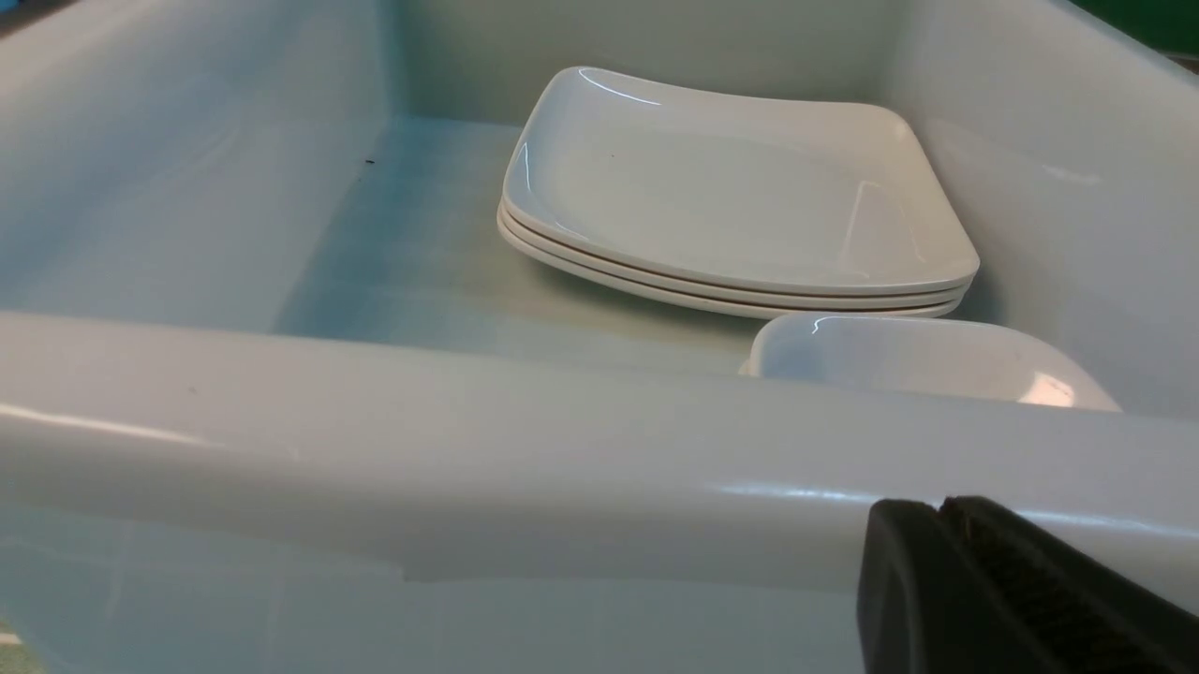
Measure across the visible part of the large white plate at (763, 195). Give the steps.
True size ≈ 24.0 cm
Opposite edges: (512, 157), (955, 216)
Apparent size = √((955 - 512)² + (216 - 157)²) = 447 px
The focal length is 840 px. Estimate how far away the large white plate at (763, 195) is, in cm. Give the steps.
Distance from the camera = focal length · true size / apparent size = 840 · 24.0 / 447 = 45.1 cm
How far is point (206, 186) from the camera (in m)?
0.320
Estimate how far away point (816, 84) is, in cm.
56.7
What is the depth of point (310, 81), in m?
0.411
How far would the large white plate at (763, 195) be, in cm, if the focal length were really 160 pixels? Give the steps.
Distance from the camera = focal length · true size / apparent size = 160 · 24.0 / 447 = 8.6 cm
